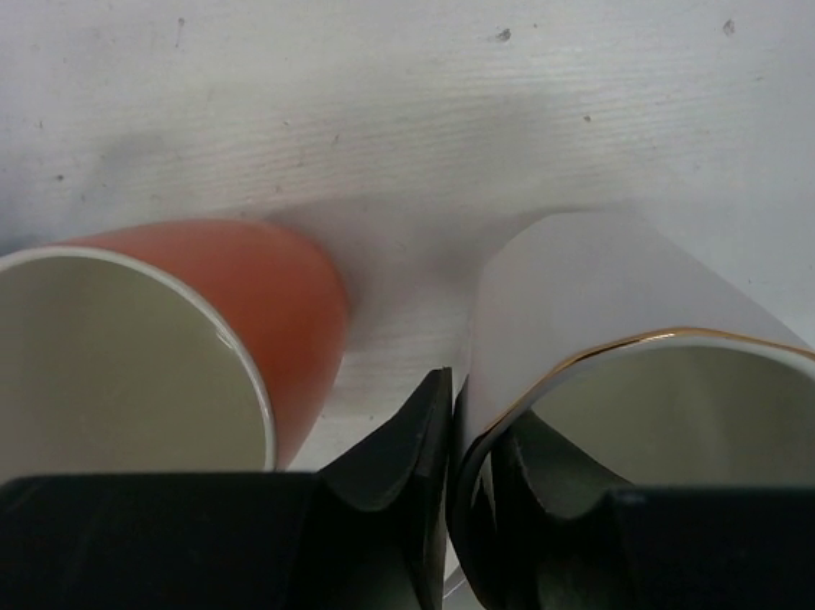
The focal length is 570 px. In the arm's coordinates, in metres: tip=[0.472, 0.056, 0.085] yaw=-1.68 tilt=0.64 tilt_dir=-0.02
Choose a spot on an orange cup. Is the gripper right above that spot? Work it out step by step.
Orange cup: at (167, 346)
Going straight down, the gripper lands at: (467, 358)
Gap right in the image ≈ -0.103 m
Gap up in the image ≈ -0.009 m (measured parallel to the ground, though from here the point appears above the landing spot)
Image right, in the arm's axes = (cos(yaw), sin(yaw)) = (cos(-1.68), sin(-1.68)) = (-0.109, -0.994)
Image up, in the arm's axes = (-sin(yaw), cos(yaw)) = (0.994, -0.109)
Move = gap right × image right + gap up × image up = -0.103 × (-0.109, -0.994) + (-0.009) × (0.994, -0.109) = (0.002, 0.103) m
New position = tip + move = (0.472, 0.056) + (0.002, 0.103) = (0.474, 0.159) m
Length of the move = √(0.002² + 0.103²) = 0.103 m
Lined up (within 0.02 m)? 0.103 ≥ 0.02, so no
